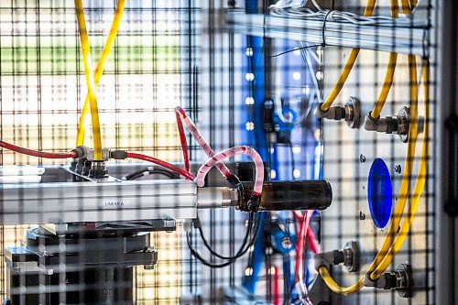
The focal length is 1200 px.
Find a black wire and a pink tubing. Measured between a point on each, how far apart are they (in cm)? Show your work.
Black wire: at (237, 254), depth ≈ 204.2 cm
Pink tubing: at (202, 141), depth ≈ 179.7 cm
Offset in the image plane ≈ 19.8 cm
Depth offset = 204.2 - 179.7 = 24.5 cm
Total distance = sqrt(offset in the image plane^2 + depth offset^2) = sqrt(19.8^2 + 24.5^2) = 31.5 cm
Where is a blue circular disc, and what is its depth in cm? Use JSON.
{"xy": [379, 193], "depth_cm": 181.7}
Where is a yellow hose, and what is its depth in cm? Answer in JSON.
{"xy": [400, 198], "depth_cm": 168.5}
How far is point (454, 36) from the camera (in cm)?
153.1
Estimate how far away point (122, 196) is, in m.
1.676
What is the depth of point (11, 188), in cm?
166.8
